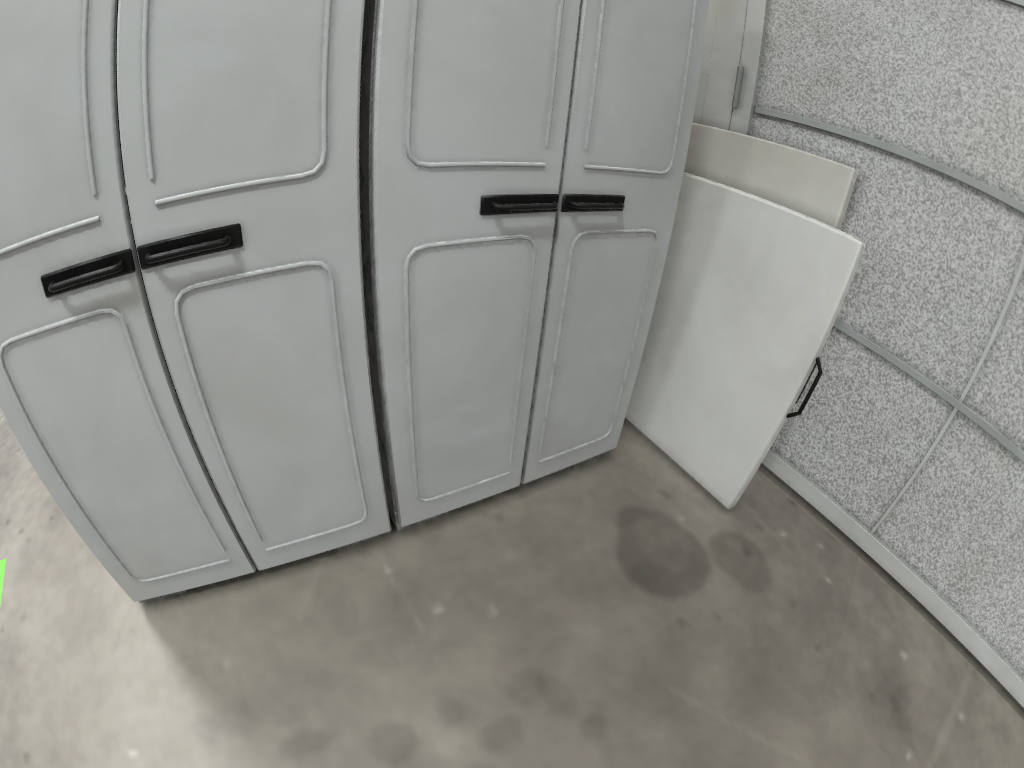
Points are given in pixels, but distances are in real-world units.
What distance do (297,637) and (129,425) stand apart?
62.6 cm

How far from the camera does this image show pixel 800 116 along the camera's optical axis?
107.7 cm

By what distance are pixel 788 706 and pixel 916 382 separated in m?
0.970

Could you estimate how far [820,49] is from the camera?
926 mm

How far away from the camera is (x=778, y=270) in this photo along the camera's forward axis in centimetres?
115.2

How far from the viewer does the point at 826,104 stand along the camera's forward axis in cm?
99.4

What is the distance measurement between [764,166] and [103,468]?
6.270 feet

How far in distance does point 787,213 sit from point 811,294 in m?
0.245

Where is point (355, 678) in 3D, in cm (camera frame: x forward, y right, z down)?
(85.4, -35.4, 66.7)

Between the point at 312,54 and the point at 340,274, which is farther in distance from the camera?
the point at 340,274

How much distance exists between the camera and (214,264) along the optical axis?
2.023 feet

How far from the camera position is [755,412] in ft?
4.156

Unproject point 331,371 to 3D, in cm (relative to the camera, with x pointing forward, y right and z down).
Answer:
(84.0, -34.7, -2.4)

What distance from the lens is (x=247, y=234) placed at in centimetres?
62.4

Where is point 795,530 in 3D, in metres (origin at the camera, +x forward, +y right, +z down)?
(1.303, 0.962, 0.497)

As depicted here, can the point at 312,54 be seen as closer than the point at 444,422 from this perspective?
Yes

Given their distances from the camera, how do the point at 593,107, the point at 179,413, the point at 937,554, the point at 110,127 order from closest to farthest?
1. the point at 110,127
2. the point at 179,413
3. the point at 593,107
4. the point at 937,554

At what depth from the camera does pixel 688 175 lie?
1364 mm

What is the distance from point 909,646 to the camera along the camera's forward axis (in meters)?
0.879

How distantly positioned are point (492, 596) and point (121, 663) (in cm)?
102.1

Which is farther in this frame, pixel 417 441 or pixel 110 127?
pixel 417 441

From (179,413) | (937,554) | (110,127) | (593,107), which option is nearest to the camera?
(110,127)

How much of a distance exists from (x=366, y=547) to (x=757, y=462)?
3.874ft
